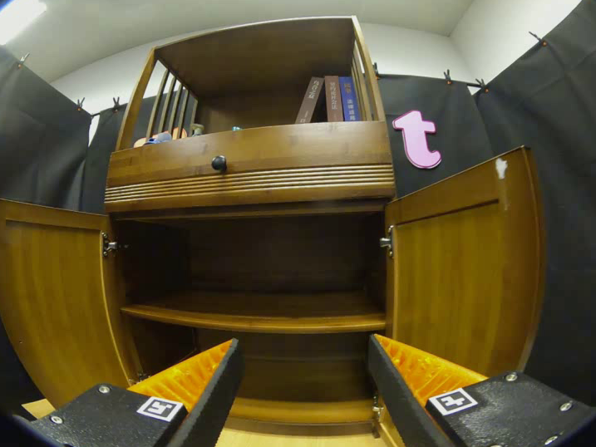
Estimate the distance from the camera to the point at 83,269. 38.6 centimetres.
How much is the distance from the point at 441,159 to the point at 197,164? 99.5 centimetres.
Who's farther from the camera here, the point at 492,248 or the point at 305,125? The point at 305,125.
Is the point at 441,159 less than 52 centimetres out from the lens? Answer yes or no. No.
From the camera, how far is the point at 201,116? 91.0 centimetres.
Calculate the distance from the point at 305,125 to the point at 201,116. 66.7 centimetres.
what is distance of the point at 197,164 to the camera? 44.8 centimetres.
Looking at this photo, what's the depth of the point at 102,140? 105.6 centimetres.
